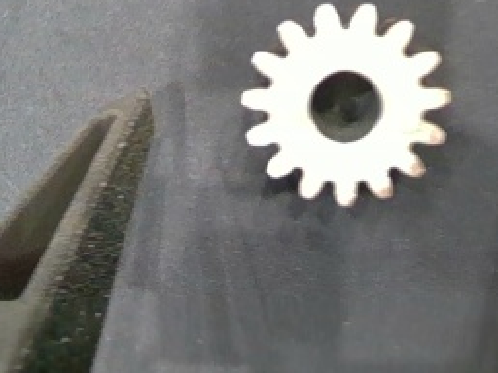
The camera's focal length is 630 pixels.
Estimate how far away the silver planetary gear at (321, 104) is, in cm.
13.2
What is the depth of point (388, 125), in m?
0.132
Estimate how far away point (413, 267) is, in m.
0.162
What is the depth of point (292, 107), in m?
0.133
